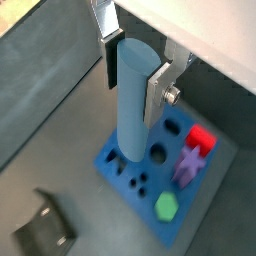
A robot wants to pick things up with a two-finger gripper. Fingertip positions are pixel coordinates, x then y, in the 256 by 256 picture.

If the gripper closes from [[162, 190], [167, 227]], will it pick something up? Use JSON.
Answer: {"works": true}

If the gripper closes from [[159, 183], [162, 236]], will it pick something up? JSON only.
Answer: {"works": true}

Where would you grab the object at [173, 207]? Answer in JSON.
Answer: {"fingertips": [[156, 191], [172, 226]]}

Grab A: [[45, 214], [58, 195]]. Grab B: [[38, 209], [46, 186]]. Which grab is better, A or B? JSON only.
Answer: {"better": "A", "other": "off_balance"}

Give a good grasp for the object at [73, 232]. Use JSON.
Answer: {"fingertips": [[51, 228], [66, 202]]}

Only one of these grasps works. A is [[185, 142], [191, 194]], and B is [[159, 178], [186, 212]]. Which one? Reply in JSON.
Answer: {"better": "A", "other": "misses"}

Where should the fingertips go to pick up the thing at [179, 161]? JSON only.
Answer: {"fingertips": [[174, 150], [200, 181]]}

